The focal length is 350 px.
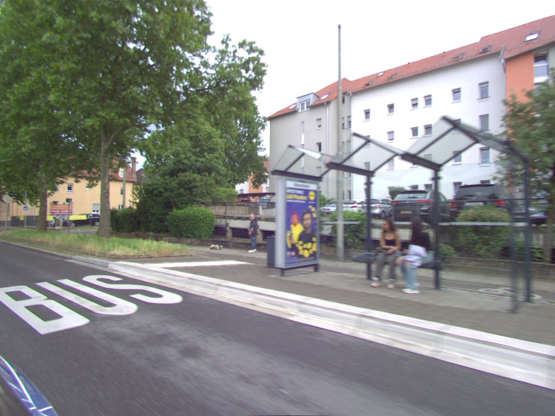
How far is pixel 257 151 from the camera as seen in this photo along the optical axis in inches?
1694

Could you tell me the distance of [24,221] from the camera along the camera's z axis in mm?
47319

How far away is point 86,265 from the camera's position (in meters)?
10.6

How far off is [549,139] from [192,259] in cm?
1073

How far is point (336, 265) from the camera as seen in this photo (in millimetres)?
11281

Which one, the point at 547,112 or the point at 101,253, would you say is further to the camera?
the point at 101,253

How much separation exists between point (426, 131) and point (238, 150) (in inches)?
802

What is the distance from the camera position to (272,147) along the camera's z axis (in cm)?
4383

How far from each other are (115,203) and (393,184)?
164ft

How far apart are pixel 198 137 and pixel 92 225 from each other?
79.3 feet

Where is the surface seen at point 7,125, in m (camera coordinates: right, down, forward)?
(-15.07, -4.48, 19.96)

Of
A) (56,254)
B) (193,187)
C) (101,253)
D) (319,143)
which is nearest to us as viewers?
(101,253)

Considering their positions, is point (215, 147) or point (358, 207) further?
point (215, 147)

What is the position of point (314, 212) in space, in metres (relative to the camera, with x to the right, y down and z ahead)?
(0.91, 0.11, 8.51)

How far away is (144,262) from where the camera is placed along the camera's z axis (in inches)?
384

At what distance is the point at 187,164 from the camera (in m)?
26.8

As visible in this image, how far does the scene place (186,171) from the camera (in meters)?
27.7

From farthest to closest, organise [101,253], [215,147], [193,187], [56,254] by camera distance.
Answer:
[215,147]
[193,187]
[56,254]
[101,253]

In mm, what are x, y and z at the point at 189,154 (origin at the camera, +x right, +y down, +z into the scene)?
(-6475, -3807, 25794)

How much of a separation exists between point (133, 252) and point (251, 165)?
106 feet

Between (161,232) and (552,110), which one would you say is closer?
(552,110)

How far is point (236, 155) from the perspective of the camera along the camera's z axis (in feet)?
133

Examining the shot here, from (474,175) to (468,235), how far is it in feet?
70.1
